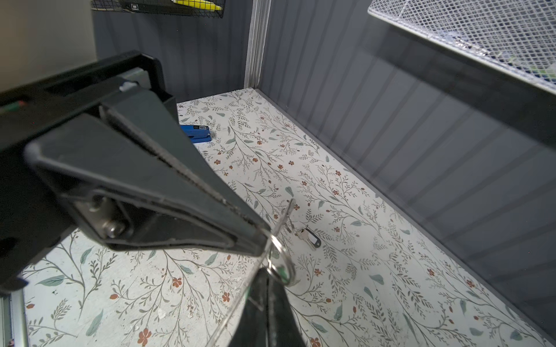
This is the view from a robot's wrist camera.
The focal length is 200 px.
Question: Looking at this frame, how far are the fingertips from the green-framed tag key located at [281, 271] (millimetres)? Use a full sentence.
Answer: Right now, the green-framed tag key located at [281, 271] is 12 millimetres from the gripper tips.

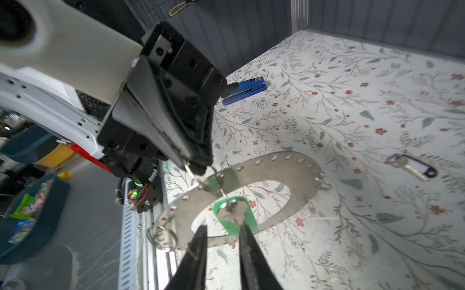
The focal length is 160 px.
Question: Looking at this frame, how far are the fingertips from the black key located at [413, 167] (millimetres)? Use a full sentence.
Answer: Right now, the black key located at [413, 167] is 355 millimetres from the gripper tips.

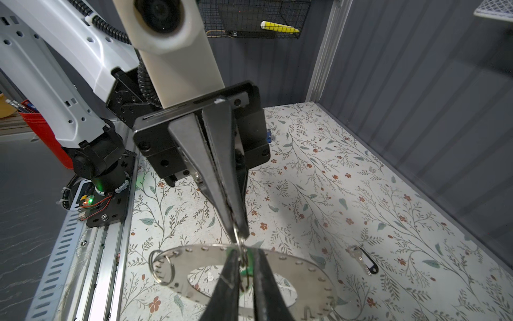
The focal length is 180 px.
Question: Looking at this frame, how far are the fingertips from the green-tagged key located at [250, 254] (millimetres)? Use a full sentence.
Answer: Right now, the green-tagged key located at [250, 254] is 6 millimetres from the gripper tips.

